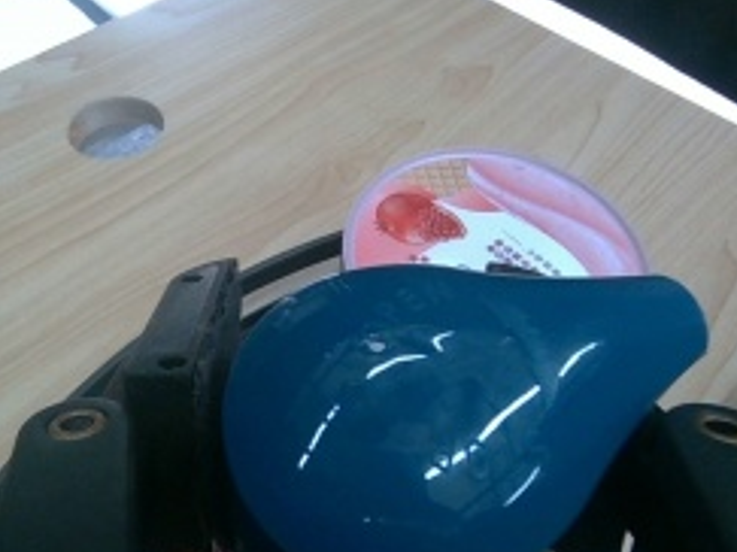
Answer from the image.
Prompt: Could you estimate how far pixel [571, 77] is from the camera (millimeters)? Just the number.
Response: 395

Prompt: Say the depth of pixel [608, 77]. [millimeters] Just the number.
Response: 398

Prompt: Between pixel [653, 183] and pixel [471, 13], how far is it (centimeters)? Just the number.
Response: 16.4

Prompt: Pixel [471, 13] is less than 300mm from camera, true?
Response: No.

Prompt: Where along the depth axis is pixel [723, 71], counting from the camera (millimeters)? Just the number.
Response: 1159

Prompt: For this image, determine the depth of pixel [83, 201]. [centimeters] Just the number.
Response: 30.3

